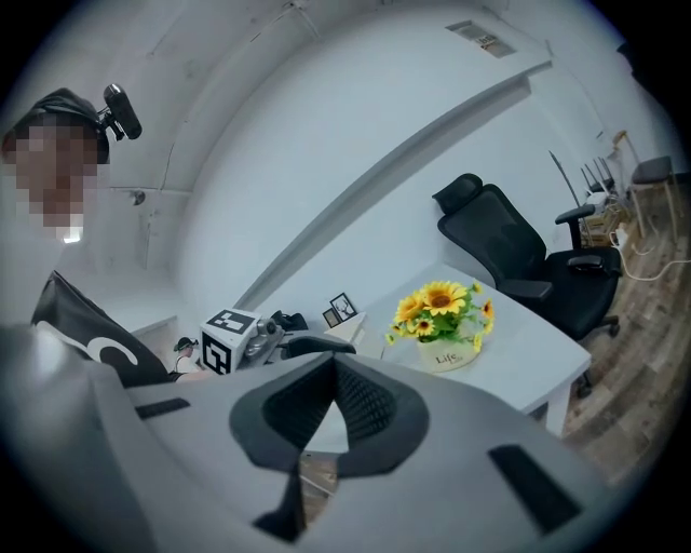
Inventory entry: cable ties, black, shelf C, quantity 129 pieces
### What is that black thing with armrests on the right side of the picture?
It is a black office chair with a headrest.

### Is the flowers at pixel (x=442, y=309) at less than 11 cm from the camera? Answer yes or no.
No.

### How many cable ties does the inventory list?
129 pieces

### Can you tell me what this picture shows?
A gripper reaches over a white table holding a pot of yellow artificial-looking sunflowers, with a black office chair nearby and a person in a dark cap at the left.

### From the camera, how far is point (x=288, y=318)?
122 cm.

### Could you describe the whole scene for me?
This is a wide, fisheye view of a room with white walls and a wood-look floor, seen from above a grey gripper with black ridged fingers. A pot of yellow flowers stands on a white table, beside a small framed picture and a box with black-and-white marker patterns. A person with a blurred face and a camera on their cap is at the left, and there is more furniture in the background on the right.

### Looking at this photo, is point (x=204, y=310) or point (x=278, y=299) farther from where the picture was taken?
Point (x=204, y=310).

